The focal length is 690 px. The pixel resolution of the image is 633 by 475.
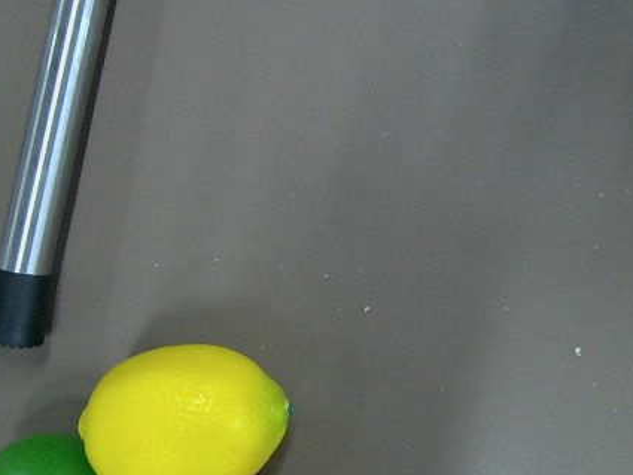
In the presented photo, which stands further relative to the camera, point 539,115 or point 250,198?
point 250,198

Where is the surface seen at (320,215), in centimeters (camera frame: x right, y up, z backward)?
(0.2, 1.1, -32.9)

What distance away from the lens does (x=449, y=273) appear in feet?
1.034

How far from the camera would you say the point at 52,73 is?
13.27 inches

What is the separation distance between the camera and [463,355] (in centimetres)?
31.4

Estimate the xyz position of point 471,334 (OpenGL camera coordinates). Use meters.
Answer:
(0.071, -0.044, -0.313)

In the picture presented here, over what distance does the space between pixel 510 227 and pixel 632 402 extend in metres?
0.094

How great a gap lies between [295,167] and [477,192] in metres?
0.087

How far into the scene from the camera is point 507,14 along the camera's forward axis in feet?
1.017

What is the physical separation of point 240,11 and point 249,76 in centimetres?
3.3

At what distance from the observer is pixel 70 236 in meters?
0.358

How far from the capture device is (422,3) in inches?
12.55

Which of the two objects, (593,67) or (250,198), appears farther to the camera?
(250,198)

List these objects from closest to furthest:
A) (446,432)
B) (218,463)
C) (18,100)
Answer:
(218,463) < (446,432) < (18,100)

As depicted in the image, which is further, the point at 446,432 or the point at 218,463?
the point at 446,432

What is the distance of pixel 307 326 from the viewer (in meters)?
0.330

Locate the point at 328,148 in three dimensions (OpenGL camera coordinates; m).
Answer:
(0.006, 0.043, -0.329)

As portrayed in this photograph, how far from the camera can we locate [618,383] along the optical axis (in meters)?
0.298

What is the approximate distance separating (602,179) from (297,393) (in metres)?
0.173

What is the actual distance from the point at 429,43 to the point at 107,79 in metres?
0.162

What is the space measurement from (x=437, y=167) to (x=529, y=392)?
0.363ft

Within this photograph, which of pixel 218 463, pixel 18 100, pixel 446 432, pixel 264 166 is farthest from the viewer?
pixel 18 100

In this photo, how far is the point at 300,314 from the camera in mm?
331
